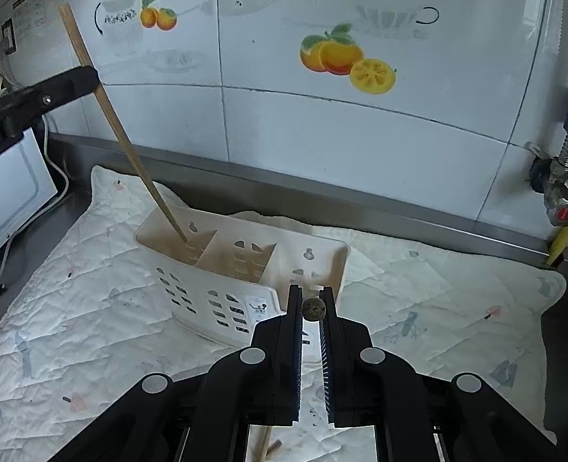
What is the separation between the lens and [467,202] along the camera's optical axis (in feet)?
1.05

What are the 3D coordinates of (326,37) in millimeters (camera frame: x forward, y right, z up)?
(263, 39, 188)

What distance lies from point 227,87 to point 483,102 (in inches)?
11.21

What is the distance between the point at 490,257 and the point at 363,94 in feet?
0.79

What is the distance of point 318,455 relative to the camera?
0.825 feet

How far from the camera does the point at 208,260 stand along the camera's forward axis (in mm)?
305

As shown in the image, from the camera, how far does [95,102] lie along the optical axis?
1.458 feet

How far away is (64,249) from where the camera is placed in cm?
45.0

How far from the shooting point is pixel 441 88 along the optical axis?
25.1cm

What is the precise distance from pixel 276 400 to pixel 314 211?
1.087 feet

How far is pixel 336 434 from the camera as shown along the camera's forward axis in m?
0.27

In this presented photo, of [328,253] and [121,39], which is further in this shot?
[121,39]

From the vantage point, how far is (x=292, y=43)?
279mm

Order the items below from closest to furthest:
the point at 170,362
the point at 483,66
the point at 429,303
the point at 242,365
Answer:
the point at 242,365
the point at 483,66
the point at 170,362
the point at 429,303

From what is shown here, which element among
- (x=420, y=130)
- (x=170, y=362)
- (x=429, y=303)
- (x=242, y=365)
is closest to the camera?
(x=242, y=365)

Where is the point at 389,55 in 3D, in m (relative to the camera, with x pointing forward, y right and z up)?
(0.252, 0.098, 0.166)

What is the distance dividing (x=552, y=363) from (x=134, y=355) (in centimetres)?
54.8

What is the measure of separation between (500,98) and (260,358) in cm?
30.7

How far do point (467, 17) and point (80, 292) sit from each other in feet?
1.88

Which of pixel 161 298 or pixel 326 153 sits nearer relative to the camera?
pixel 326 153

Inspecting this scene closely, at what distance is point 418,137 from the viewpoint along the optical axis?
29.6 centimetres

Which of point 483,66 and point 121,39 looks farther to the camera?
point 121,39

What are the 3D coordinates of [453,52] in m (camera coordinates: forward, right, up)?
(0.223, 0.154, 0.163)
